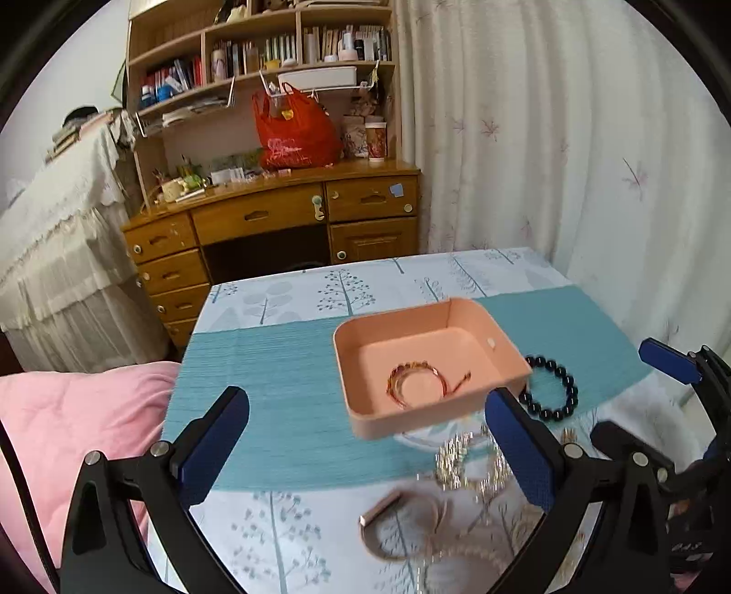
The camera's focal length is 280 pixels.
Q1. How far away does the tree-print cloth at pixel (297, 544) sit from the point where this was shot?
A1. 163 mm, roughly.

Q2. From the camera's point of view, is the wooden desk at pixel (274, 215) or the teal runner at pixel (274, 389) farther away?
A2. The wooden desk, by depth.

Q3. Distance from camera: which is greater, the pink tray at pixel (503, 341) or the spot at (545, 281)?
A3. It's the spot at (545, 281).

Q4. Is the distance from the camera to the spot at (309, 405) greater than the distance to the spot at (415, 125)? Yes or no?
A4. No.

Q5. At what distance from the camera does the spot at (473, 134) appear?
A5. Approximately 564 mm.

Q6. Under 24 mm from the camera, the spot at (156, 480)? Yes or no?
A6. No.

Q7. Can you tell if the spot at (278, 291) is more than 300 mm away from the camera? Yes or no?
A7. Yes.

